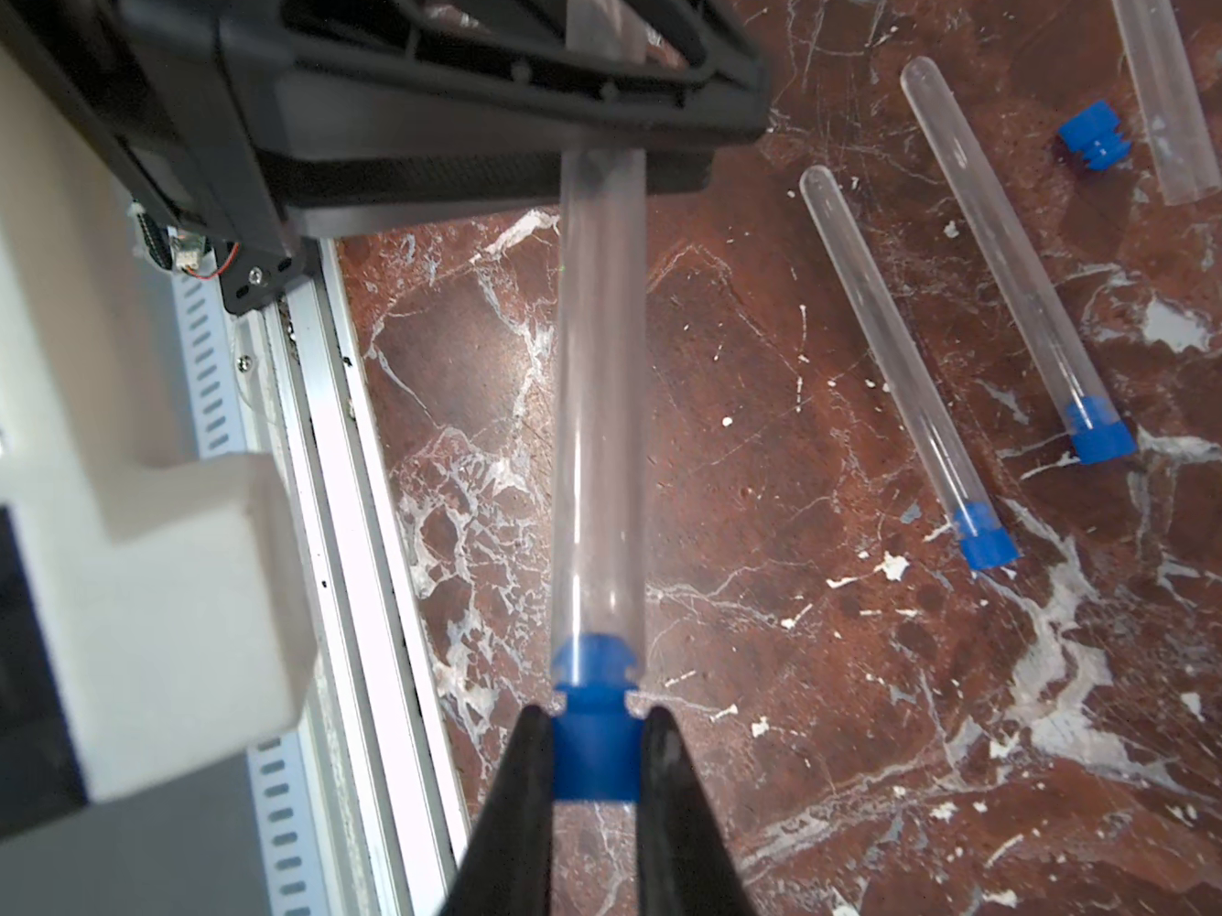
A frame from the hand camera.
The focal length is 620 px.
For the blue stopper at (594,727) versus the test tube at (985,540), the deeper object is the test tube.
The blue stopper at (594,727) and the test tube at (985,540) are 193mm apart.
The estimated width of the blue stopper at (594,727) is 12mm.
